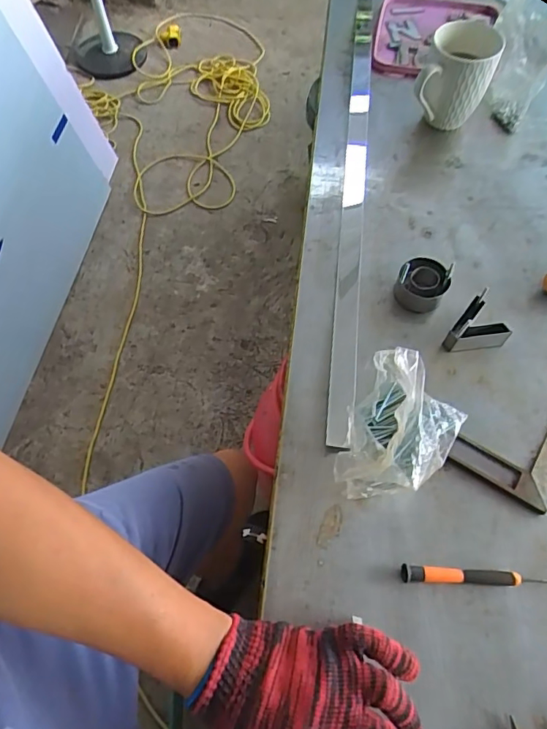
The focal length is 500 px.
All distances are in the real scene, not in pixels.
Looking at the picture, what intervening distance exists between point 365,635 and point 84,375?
3.856 feet

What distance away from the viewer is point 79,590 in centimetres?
30.9

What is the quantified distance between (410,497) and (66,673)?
1.042 ft

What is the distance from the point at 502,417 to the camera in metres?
0.494

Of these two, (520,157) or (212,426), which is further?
(212,426)

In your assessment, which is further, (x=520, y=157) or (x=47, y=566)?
(x=520, y=157)

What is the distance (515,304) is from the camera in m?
0.562

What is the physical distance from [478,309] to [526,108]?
372 millimetres

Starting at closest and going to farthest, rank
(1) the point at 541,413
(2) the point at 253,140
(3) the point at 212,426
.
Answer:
1. (1) the point at 541,413
2. (3) the point at 212,426
3. (2) the point at 253,140

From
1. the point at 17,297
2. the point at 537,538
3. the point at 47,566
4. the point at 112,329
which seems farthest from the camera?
the point at 17,297

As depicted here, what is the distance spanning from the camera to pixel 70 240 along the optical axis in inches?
61.62

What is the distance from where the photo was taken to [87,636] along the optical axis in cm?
32.3

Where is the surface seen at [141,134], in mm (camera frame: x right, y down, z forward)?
(-467, -814, 1786)

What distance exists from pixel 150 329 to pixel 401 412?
44.06 inches

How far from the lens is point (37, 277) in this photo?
159.3 cm

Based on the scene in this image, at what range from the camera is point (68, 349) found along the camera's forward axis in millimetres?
1390

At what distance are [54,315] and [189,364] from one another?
60.2 cm

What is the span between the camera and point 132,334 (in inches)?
56.26

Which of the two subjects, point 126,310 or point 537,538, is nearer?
point 537,538

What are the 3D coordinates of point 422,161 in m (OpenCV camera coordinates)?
(0.200, -0.274, 0.677)

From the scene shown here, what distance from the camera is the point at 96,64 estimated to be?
1.996 metres

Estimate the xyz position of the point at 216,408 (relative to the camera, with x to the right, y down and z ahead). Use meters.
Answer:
(-0.151, 0.116, 1.322)

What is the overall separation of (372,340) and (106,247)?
1.217 meters
